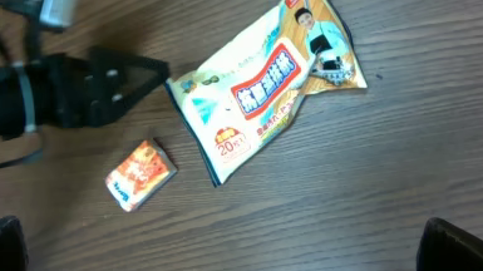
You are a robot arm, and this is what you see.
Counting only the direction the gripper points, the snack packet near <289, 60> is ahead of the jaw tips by 316 mm.
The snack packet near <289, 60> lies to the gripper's right.
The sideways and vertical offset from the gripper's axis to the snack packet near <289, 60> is 68 mm to the right and 72 mm down.
